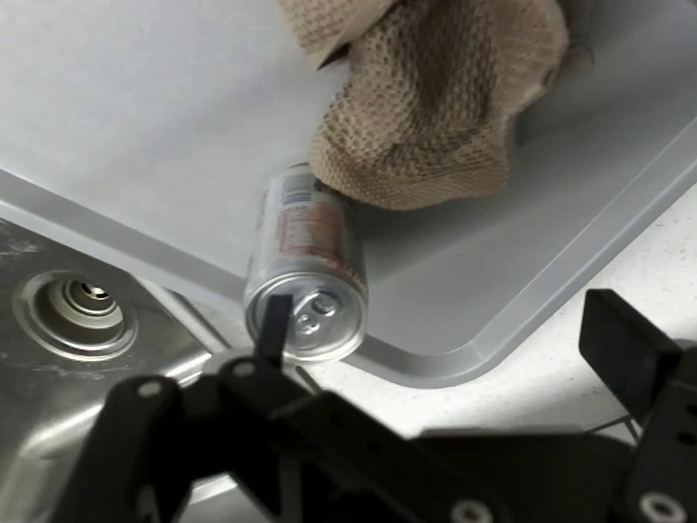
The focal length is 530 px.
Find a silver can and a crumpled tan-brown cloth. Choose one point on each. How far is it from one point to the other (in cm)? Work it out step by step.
Silver can: pixel (310, 245), depth ≈ 23.2 cm
Crumpled tan-brown cloth: pixel (435, 105), depth ≈ 24.8 cm
Difference in the image plane ≈ 8.7 cm
Depth difference = 24.8 − 23.2 = 1.6 cm
Straight-line distance = √(difference in the image plane² + depth difference²) = √(8.7² + 1.6²) = 8.8 cm
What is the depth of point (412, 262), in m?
0.34
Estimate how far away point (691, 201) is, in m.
0.33
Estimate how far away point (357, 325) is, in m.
0.23
